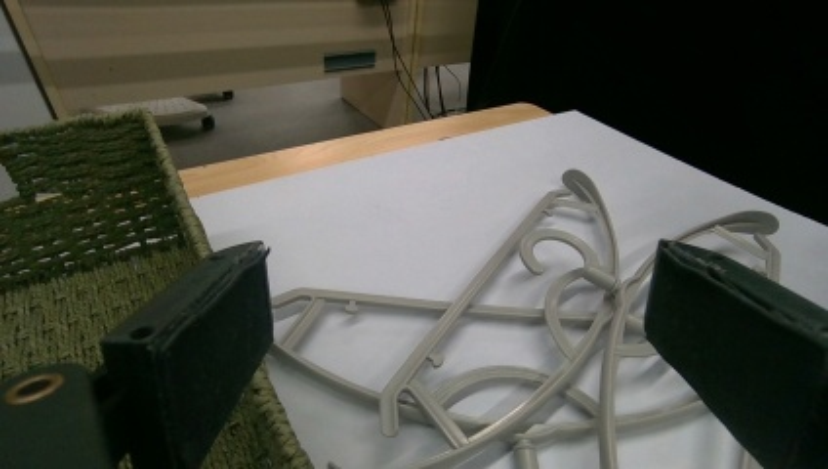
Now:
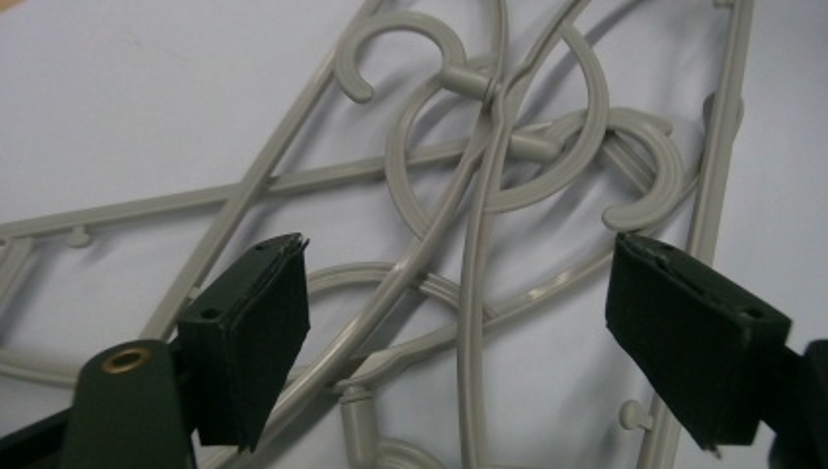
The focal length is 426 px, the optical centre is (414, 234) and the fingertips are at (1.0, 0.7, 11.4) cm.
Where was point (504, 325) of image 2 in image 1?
[622, 431]
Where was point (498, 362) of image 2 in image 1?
[619, 454]
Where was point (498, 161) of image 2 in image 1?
[622, 326]
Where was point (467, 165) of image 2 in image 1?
[600, 324]
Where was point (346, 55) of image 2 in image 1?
[527, 245]
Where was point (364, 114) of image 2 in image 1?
[522, 282]
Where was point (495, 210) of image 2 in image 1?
[620, 354]
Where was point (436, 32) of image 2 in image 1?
[580, 246]
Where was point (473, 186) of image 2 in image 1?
[604, 338]
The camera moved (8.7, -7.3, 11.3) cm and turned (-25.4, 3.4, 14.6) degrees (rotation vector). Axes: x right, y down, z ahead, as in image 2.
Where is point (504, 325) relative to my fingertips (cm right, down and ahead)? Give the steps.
In image 1: (622, 431)
Lens distortion: small
Without the rotation = (622, 431) rotated by (25.4, -3.4, -14.6) degrees = (594, 180)
Shift in y = 180 − 325 = -145 px
Pixels from centre = 180 − 234 = -54 px
Depth = (focal length × move down − pixels from centre × move ahead) / shift = (426 × (-7.3) − (-54) × 11.3) / (-145) = (-3109.8 − (-610.2)) / (-145) = -2499.6 / (-145) = 17.2 cm
Right of the camera = (x − centre x) × depth / focal length = (504 − 414) × 17.2 / 426 = 3.6 cm
Down from the camera = (y − centre y) × depth / focal length = (325 − 234) × 17.2 / 426 = 3.7 cm
From the fingertips = (right, down, depth) − fingertips = (3.6, 3.7, 17.2) − (1.0, 0.7, 11.4) = (2.6, 3.0, 5.8) cm
If I closed now, would that point be between the fingertips? no
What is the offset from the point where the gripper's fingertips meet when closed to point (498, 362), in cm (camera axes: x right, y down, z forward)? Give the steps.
In image 1: (619, 454)
Lens distortion: small
Without the rotation = (619, 454) rotated by (25.4, -3.4, -14.6) degrees = (593, 200)
Shift in y = 200 − 362 = -162 px
Pixels from centre = 200 − 234 = -34 px
Depth = (focal length × move down − pixels from centre × move ahead) / shift = (426 × (-7.3) − (-34) × 11.3) / (-162) = (-3109.8 − (-384.2)) / (-162) = -2725.6 / (-162) = 16.8 cm
Right of the camera = (x − centre x) × depth / focal length = (498 − 414) × 16.8 / 426 = 3.3 cm
Down from the camera = (y − centre y) × depth / focal length = (362 − 234) × 16.8 / 426 = 5.0 cm
From the fingertips = (right, down, depth) − fingertips = (3.3, 5.0, 16.8) − (1.0, 0.7, 11.4) = (2.3, 4.3, 5.4) cm
If I closed now, would that point be between the fingertips? no
